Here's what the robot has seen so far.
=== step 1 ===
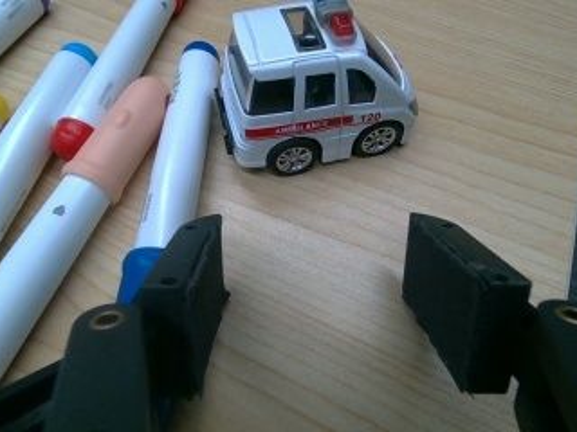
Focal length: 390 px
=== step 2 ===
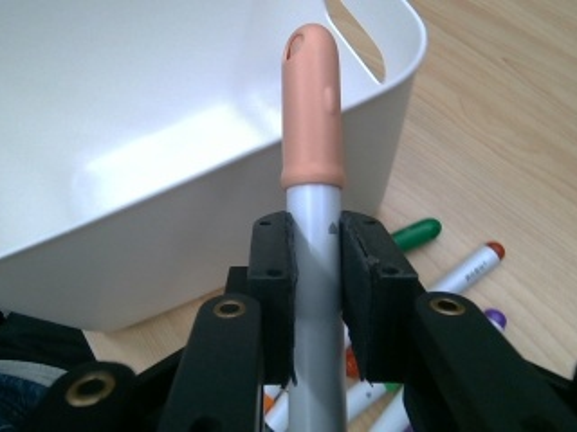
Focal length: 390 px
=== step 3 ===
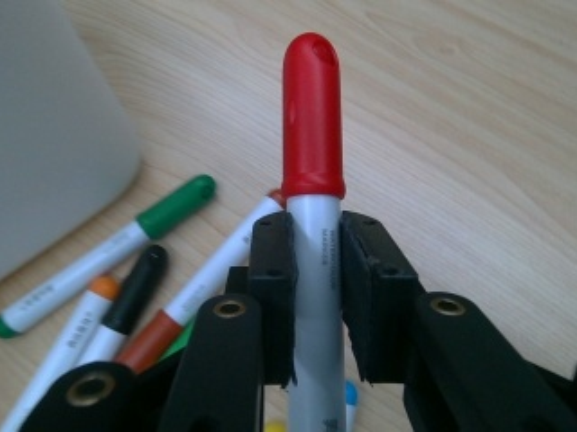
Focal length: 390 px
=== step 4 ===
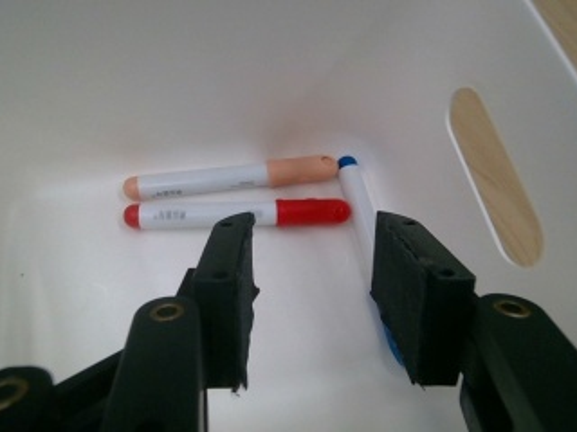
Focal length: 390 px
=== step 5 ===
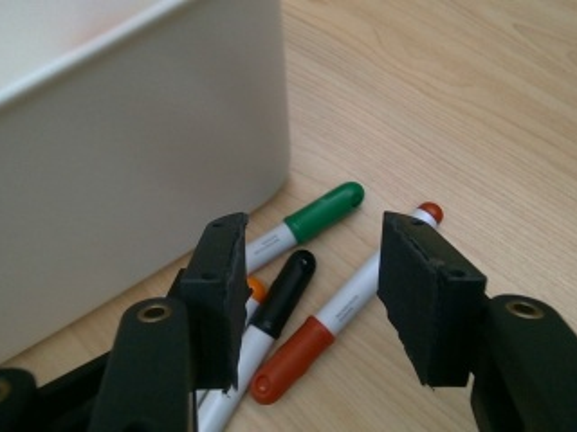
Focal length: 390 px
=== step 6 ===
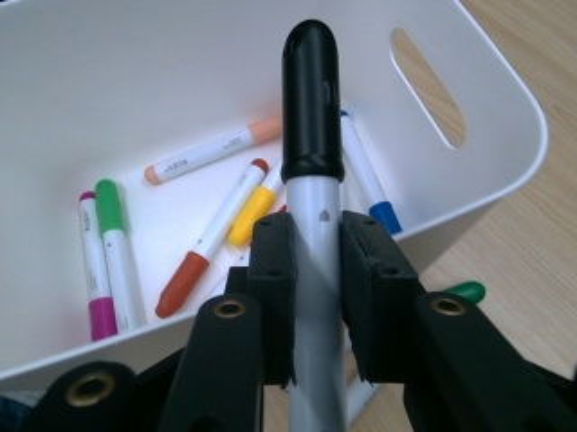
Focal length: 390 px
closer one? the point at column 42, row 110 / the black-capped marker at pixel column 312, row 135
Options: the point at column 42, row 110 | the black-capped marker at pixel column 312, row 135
the black-capped marker at pixel column 312, row 135

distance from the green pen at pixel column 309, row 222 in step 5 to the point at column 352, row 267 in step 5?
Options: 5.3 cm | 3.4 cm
3.4 cm

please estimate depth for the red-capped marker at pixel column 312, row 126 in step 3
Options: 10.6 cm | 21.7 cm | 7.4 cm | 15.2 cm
10.6 cm

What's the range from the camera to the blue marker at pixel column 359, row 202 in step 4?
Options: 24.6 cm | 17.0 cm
24.6 cm

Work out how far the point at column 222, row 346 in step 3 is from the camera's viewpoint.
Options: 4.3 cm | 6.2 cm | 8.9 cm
6.2 cm

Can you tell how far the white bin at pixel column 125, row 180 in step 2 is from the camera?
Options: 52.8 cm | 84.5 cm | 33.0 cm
33.0 cm

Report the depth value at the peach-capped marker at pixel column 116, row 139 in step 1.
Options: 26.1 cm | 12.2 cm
12.2 cm

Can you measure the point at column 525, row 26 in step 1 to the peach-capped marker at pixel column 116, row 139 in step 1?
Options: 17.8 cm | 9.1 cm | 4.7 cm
17.8 cm

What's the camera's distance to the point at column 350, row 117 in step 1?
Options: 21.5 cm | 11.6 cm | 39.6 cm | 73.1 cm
11.6 cm

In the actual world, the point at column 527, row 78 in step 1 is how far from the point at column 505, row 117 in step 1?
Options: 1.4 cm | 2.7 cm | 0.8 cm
2.7 cm

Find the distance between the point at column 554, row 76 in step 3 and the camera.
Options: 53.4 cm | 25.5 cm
25.5 cm

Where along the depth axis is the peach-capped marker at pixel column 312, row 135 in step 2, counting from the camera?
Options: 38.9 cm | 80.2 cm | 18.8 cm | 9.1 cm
9.1 cm

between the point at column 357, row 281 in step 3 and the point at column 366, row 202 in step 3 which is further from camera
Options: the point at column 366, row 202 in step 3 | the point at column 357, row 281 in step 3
the point at column 366, row 202 in step 3

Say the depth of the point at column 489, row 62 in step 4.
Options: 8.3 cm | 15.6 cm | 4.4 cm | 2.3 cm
15.6 cm

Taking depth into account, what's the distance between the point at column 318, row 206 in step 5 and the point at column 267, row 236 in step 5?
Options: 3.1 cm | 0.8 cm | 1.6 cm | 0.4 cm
3.1 cm

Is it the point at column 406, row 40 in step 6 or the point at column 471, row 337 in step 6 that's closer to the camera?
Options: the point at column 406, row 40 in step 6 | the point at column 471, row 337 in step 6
the point at column 471, row 337 in step 6

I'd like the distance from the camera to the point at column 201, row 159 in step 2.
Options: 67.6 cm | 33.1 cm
33.1 cm

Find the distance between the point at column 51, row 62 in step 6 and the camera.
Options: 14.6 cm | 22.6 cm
22.6 cm

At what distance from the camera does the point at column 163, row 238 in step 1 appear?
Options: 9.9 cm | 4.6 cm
9.9 cm

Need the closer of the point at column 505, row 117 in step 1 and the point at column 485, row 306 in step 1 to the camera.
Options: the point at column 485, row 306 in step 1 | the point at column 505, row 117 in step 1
the point at column 485, row 306 in step 1

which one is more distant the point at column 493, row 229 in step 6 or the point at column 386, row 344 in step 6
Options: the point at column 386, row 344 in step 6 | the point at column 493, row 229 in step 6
the point at column 493, row 229 in step 6

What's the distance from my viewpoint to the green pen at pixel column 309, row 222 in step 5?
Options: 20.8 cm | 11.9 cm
20.8 cm

